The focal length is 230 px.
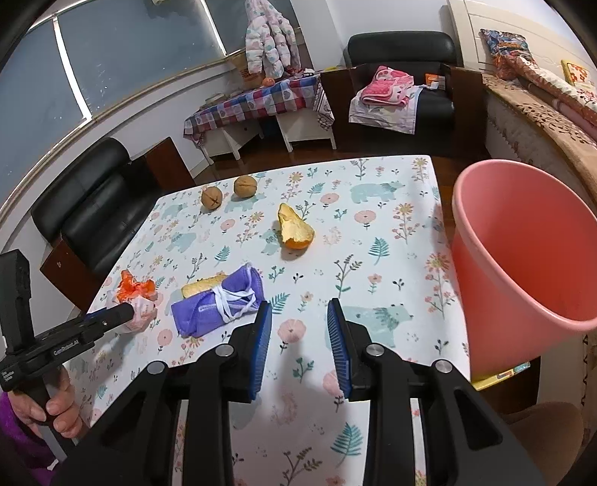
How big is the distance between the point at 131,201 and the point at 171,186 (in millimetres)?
318

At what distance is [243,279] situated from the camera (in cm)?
18.0

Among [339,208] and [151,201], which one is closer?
[339,208]

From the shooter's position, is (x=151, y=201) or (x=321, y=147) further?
(x=321, y=147)

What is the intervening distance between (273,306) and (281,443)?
0.385ft

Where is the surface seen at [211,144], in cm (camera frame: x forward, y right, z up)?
(186.7, -78.0, 88.5)

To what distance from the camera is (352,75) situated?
1.01 m

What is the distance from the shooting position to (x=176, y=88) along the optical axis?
1.49 meters

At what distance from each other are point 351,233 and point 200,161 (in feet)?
7.04

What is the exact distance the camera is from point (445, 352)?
0.395 ft

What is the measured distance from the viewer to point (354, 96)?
1083mm

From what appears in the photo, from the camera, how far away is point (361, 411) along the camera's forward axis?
11.7cm

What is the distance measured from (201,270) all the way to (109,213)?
4.192ft

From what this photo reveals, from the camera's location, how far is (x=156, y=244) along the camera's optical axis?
1.104 feet

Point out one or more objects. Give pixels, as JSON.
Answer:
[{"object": "pink bucket", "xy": [524, 270]}]

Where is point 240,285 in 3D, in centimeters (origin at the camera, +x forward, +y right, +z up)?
(18.2, -4.7, -3.4)

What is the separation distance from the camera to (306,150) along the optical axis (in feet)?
5.19

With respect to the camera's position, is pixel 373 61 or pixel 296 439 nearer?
pixel 296 439
